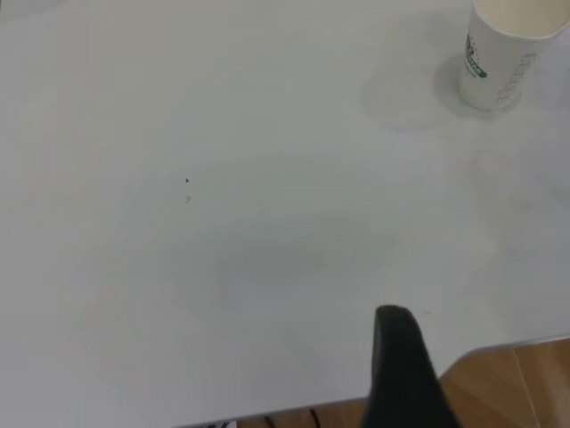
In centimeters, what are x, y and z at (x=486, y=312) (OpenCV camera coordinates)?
(17.1, 8.0, 47.9)

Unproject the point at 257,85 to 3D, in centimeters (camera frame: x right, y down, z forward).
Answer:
(-3.6, -14.9, 60.0)

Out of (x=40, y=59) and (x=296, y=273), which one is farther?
(x=40, y=59)

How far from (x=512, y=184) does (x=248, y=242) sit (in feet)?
0.854

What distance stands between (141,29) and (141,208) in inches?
9.25

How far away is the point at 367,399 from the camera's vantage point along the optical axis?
0.088 metres

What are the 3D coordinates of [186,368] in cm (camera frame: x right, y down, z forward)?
(-9.0, 12.8, 47.4)

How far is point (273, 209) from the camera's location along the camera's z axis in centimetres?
53.4

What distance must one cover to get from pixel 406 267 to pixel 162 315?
0.743ft

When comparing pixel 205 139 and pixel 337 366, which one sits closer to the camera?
pixel 337 366

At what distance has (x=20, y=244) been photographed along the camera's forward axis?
0.534m

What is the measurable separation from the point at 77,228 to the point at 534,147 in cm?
45.8

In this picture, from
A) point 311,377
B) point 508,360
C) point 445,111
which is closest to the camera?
point 311,377

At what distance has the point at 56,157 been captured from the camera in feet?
1.885

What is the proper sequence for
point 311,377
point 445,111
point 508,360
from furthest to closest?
point 508,360 > point 445,111 > point 311,377

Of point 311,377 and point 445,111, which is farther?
point 445,111

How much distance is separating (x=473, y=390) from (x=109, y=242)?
1.119 metres

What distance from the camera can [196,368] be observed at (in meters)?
0.473

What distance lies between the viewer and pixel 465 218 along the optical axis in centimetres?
51.9

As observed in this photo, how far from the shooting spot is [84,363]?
481 millimetres

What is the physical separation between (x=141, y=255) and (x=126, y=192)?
0.239ft

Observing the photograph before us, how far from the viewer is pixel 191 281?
507mm

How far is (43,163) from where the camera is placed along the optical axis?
1.876ft
